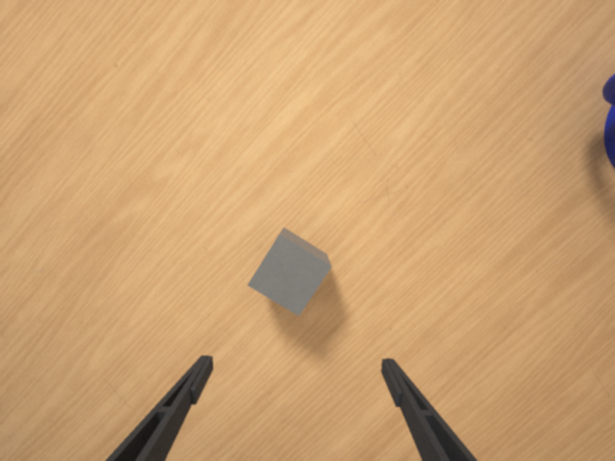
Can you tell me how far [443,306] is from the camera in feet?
0.64

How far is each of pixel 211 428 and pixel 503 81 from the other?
307 millimetres

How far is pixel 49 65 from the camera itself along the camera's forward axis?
174mm

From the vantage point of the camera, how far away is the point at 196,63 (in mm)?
175

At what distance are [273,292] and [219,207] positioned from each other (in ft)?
0.23

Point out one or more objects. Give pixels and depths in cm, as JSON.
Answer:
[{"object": "cube", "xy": [290, 272], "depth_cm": 15.7}]

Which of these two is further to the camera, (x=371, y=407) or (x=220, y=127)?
(x=371, y=407)

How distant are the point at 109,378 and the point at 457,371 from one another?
0.810 ft

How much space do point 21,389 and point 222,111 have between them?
0.24 m

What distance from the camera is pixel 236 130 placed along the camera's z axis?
0.18 metres

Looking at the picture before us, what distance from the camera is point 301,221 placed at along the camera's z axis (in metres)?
0.19

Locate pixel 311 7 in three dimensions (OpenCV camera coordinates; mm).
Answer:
(3, -135, 172)

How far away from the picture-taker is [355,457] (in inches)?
8.25

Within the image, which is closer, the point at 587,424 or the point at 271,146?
the point at 271,146

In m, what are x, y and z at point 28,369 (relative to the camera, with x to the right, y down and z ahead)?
(-0.195, 0.097, 0.198)

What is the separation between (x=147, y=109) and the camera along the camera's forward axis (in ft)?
0.58

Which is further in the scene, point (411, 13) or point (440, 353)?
point (440, 353)

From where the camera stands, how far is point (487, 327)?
7.81 inches
